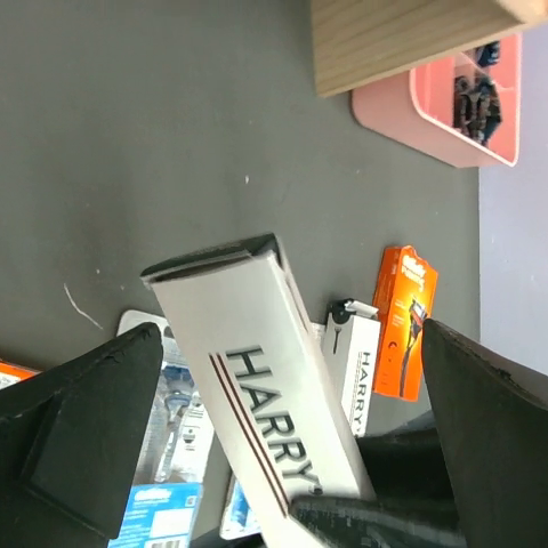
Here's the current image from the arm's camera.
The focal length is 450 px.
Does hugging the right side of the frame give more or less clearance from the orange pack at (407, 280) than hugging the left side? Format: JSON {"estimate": "less"}
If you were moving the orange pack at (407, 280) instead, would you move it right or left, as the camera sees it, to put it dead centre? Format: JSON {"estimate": "left"}
